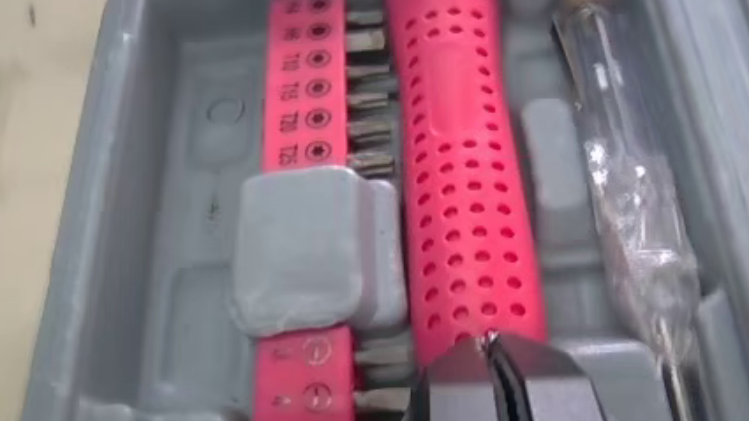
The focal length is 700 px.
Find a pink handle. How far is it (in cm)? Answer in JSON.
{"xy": [474, 268], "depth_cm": 11.1}
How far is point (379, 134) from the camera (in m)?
0.13
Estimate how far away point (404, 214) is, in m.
0.13
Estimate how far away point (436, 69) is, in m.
0.13
